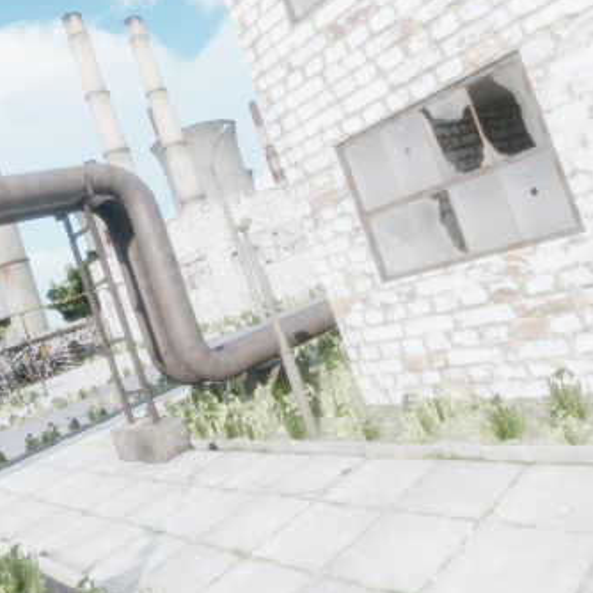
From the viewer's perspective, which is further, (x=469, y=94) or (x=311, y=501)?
(x=469, y=94)

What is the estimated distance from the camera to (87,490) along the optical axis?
9851 millimetres

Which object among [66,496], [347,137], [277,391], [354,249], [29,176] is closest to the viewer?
[347,137]

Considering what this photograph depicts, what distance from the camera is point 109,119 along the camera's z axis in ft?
177

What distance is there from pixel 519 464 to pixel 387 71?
4824 millimetres

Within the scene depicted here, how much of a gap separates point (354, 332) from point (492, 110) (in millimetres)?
7865

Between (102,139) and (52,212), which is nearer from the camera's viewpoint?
(52,212)

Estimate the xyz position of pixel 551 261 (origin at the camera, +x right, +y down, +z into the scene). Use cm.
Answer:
(287, -43, 651)

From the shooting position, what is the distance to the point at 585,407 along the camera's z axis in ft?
21.1

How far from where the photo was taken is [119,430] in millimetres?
10782

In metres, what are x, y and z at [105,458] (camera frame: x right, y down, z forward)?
(-3.83, 3.17, 11.69)

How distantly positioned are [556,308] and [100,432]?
1182cm

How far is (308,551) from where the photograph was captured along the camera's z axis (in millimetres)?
5448

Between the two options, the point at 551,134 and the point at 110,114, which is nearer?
the point at 551,134

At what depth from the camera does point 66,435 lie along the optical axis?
15.4m

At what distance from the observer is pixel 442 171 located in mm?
11498

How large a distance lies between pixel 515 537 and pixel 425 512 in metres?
1.00

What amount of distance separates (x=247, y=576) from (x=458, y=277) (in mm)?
4220

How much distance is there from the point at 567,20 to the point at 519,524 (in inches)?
188

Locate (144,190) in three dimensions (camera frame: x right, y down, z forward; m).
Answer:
(-2.87, -2.03, 10.46)

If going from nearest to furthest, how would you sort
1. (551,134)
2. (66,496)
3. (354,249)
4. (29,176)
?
1. (551,134)
2. (354,249)
3. (29,176)
4. (66,496)

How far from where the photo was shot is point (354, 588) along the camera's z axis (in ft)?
15.3

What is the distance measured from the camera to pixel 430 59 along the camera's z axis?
671 cm
